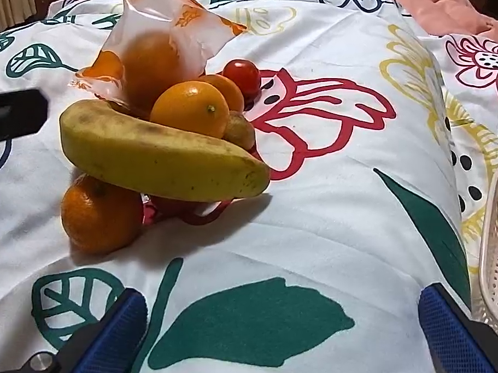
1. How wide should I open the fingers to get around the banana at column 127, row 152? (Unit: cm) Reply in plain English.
For the banana at column 127, row 152, the width is 2.7 centimeters.
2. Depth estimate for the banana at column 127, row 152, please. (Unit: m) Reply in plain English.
The banana at column 127, row 152 is at a depth of 0.117 meters.
